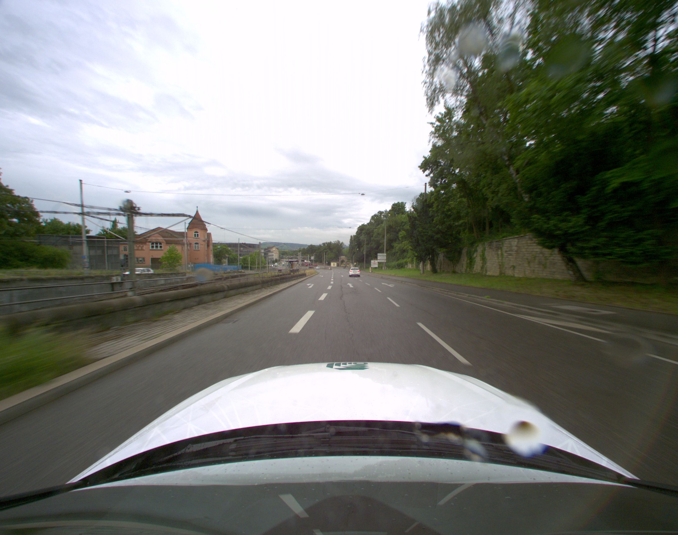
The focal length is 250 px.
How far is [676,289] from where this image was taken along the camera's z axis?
29.5ft

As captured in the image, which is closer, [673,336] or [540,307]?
[673,336]

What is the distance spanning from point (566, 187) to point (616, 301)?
15.8 feet

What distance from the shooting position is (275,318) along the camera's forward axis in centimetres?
750

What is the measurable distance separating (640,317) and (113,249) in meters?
78.0

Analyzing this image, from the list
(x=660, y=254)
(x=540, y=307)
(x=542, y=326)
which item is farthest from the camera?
(x=660, y=254)

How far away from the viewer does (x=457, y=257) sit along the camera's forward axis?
28.4m

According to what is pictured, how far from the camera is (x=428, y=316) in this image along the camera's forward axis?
7.56 metres

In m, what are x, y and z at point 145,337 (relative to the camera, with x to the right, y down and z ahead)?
(-3.88, 1.38, 4.98)

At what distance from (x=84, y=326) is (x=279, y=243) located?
45568 millimetres

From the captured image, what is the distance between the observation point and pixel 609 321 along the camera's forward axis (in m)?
5.99

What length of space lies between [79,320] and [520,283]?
18921mm

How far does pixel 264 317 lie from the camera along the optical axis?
7.77 m

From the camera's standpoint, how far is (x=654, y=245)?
30.4 ft

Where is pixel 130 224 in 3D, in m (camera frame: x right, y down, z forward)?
(-14.41, -2.76, 17.16)

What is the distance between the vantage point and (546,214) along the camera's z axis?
12195mm

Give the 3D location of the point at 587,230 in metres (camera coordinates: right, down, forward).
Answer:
(9.86, -1.43, 10.26)

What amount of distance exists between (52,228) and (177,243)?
2187cm

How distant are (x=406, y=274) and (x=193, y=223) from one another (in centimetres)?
7349

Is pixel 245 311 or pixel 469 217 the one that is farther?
pixel 469 217

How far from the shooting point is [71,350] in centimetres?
363

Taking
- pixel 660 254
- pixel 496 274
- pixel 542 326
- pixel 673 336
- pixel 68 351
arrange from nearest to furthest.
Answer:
1. pixel 68 351
2. pixel 673 336
3. pixel 542 326
4. pixel 660 254
5. pixel 496 274
